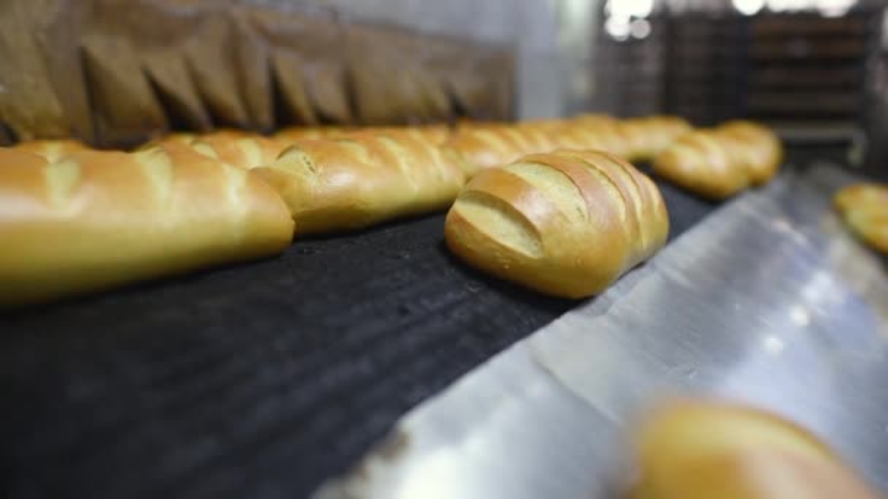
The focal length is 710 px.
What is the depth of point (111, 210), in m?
0.375
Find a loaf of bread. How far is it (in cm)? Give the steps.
Position in the image: (558, 221)
Edge pixels: (444, 226), (666, 218)
Apparent span = √((666 - 444)² + (226 - 218)²) = 222 px
True span ≈ 15.0 cm
Depth = focal length × true span / apparent span = 710 × 15.0 / 222 = 48.0 cm
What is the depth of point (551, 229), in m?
0.459
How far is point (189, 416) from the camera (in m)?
0.309
